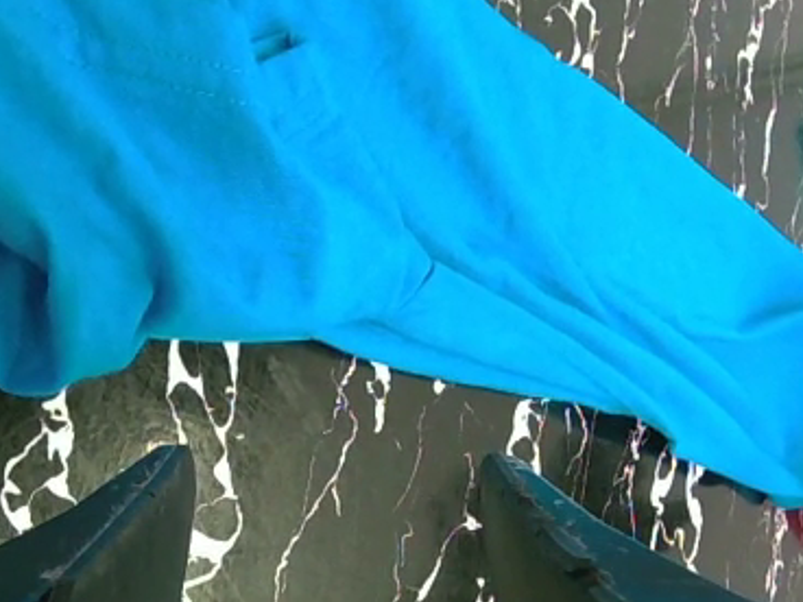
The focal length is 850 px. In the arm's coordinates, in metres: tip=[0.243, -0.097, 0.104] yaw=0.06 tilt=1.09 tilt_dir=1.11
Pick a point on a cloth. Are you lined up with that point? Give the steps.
Cloth: at (105, 94)
Where the gripper would land if lowered vertically: (78, 440)
Offset right in the image: about -0.013 m (measured in the arm's xy plane; from this camera angle, the point appears right of the landing spot)
Offset up in the image: about 0.078 m
Image right, in the arm's axes = (cos(yaw), sin(yaw)) = (cos(0.06), sin(0.06)) = (0.998, 0.060)
Image up, in the arm's axes = (-sin(yaw), cos(yaw)) = (-0.060, 0.998)
Move = offset right * image right + offset up * image up = -0.013 * (0.998, 0.060) + 0.078 * (-0.060, 0.998) = (-0.018, 0.077) m
Target = tip + move = (0.243, -0.097) + (-0.018, 0.077) = (0.225, -0.020) m
Distance to move = sqrt((-0.018)^2 + 0.077^2) = 0.079 m
Lined up (within 0.02 m)? 0.079 >= 0.02, so no
